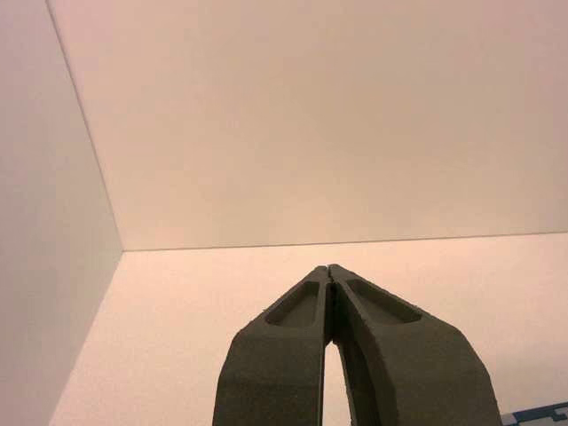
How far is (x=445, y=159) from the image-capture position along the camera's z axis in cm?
62.8

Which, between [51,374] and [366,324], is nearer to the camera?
[366,324]

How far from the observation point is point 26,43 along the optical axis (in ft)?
1.481

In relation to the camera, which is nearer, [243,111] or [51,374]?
[51,374]

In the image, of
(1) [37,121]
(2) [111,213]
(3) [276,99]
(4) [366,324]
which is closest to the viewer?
(4) [366,324]

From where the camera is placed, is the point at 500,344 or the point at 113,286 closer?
the point at 500,344

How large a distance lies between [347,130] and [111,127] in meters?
0.353

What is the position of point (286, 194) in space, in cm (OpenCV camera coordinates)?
(0.5, -3.1, 65.6)

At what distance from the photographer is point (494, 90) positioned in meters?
0.566

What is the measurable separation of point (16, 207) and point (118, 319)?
0.234 m

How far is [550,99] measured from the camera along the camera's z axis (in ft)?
1.892

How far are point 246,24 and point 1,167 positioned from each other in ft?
1.084

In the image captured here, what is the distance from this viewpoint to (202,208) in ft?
2.182

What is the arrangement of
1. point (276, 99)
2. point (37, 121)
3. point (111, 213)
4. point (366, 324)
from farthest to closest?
point (111, 213) > point (276, 99) > point (37, 121) > point (366, 324)

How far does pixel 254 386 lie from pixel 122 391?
20.07 inches

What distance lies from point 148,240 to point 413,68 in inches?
20.57

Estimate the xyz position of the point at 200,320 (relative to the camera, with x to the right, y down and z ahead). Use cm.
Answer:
(-12.5, 16.2, 58.1)

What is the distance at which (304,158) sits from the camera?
2.030 ft

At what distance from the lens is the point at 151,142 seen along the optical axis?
0.595 meters

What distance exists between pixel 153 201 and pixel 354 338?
0.604m

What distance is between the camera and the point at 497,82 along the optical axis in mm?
559

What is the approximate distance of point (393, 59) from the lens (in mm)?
538

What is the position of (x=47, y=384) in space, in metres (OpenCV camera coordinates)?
(-0.282, 0.206, 0.469)
